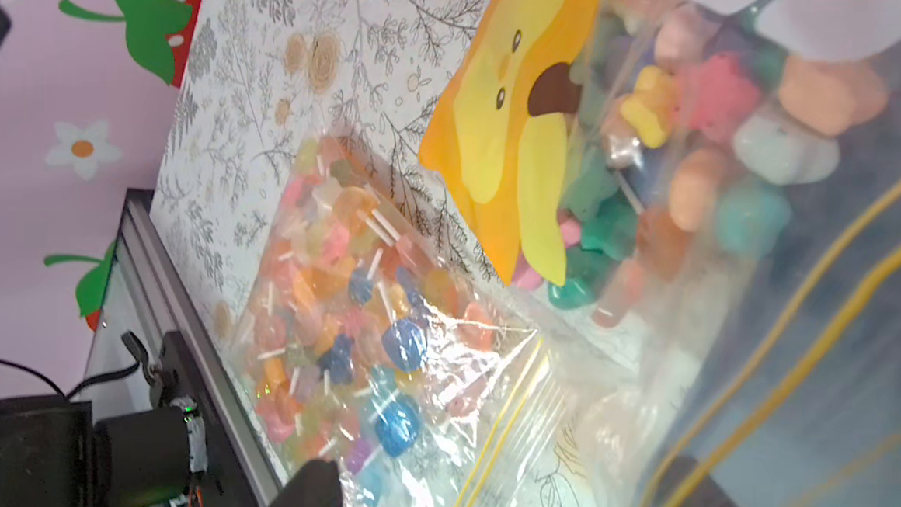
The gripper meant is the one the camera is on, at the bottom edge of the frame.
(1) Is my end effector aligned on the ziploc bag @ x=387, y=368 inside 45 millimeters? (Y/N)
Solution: N.
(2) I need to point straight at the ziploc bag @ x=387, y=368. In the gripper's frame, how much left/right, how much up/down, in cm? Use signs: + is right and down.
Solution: -5.3, 9.3
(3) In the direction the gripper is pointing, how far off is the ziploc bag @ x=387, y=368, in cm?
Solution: 12.6
